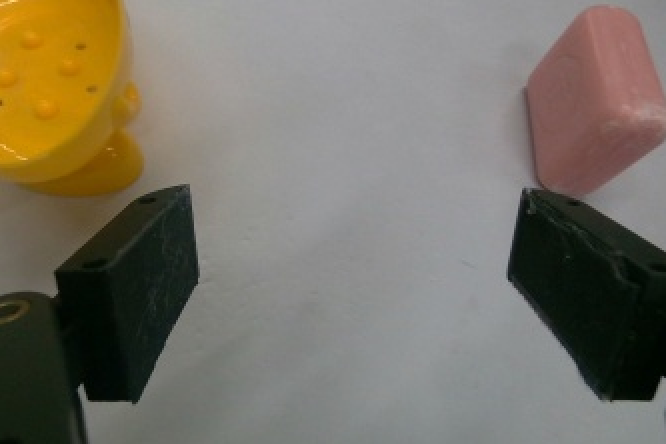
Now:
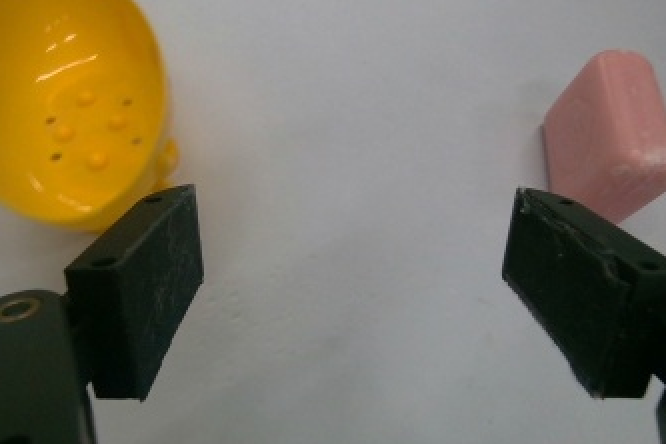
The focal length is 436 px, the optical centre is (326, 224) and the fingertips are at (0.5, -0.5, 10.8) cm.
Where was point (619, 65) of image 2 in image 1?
[607, 20]
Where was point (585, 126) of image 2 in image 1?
[572, 84]
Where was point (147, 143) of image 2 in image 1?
[103, 90]
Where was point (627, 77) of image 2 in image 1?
[615, 32]
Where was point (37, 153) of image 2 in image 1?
out of view
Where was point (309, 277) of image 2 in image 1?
[286, 239]
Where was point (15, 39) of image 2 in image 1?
out of view
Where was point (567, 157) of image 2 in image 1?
[552, 116]
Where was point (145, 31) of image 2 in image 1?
out of view
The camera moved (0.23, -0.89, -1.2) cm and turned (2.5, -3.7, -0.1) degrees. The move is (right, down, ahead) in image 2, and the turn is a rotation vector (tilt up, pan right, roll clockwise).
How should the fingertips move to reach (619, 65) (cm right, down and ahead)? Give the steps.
Same point in image 1: (607, 20)
Lens distortion: small
With the camera's turn undone = (607, 20) rotated by (-2.5, 3.7, 0.1) degrees = (643, 35)
Parallax in y = 35 - 65 = -30 px
Pixels from centre = 35 - 224 = -189 px
Depth = (focal length * move down - pixels from centre * move ahead) / parallax = (436 * (-0.89) - (-189) * (-1.2)) / (-30) = (-388.04 - 226.8) / (-30) = -614.84 / (-30) = 20.5 cm
Right of the camera ≈ 13.9 cm
Down from the camera ≈ -7.6 cm
From the fingertips = (right, down, depth) - fingertips = (13.9, -7.6, 20.5) - (0.5, -0.5, 10.8) = (13.4, -7.1, 9.7) cm
Would closing now pinch that exact spot? no
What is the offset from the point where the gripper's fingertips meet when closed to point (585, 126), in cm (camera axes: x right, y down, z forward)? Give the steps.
Same point in image 1: (572, 84)
Lens distortion: small
With the camera's turn undone = (572, 84) rotated by (-2.5, 3.7, 0.1) degrees = (607, 100)
Parallax in y = 100 - 126 = -26 px
Pixels from centre = 100 - 224 = -124 px
Depth = (focal length * move down - pixels from centre * move ahead) / parallax = (436 * (-0.89) - (-124) * (-1.2)) / (-26) = (-388.04 - 148.8) / (-26) = -536.84 / (-26) = 20.6 cm
Right of the camera = (x - centre x) * depth / focal length = (585 - 326) * 20.6 / 436 = 12.2 cm
Down from the camera = (y - centre y) * depth / focal length = (126 - 224) * 20.6 / 436 = -4.6 cm
From the fingertips = (right, down, depth) - fingertips = (12.2, -4.6, 20.6) - (0.5, -0.5, 10.8) = (11.7, -4.1, 9.8) cm
Would closing now pinch that exact spot? no
